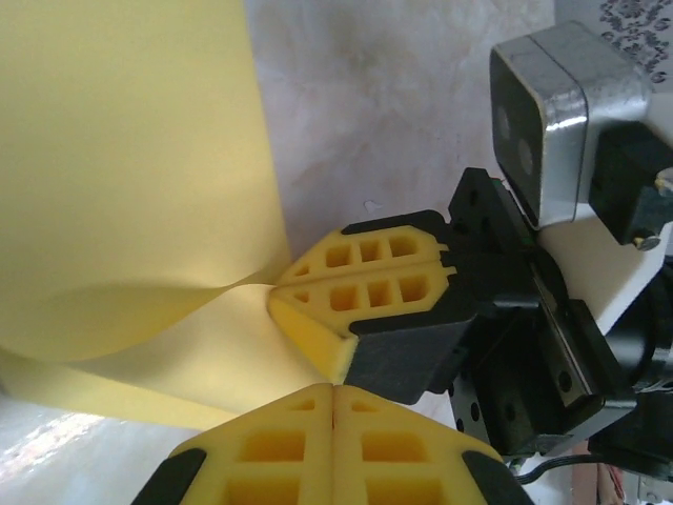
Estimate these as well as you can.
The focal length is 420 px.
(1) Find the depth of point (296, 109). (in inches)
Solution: Roughly 6.5 inches from the viewpoint.
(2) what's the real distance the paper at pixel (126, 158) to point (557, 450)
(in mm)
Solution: Somewhere around 161 millimeters.
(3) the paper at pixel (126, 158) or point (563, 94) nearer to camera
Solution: Point (563, 94) is closer to the camera.
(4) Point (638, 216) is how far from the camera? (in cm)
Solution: I'd say 9.6 centimeters.
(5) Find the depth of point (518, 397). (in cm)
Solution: Roughly 13.1 centimeters from the viewpoint.
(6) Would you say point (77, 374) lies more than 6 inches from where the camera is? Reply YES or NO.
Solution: NO
